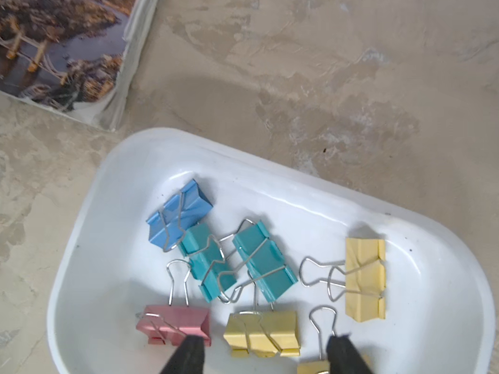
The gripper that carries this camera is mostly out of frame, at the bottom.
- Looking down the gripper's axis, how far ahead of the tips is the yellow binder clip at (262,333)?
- approx. 9.2 cm
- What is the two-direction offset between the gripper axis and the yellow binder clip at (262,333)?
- 0.4 cm to the left, 10.4 cm down
